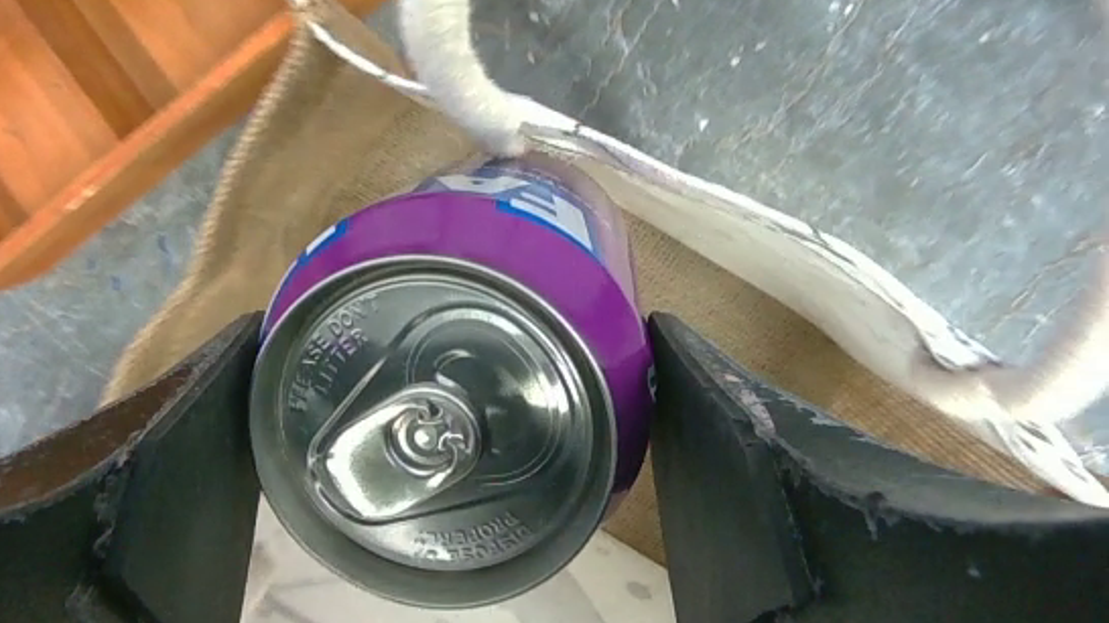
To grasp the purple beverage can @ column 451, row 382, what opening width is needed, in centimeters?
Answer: 6.1 cm
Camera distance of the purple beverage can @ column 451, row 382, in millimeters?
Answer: 114 mm
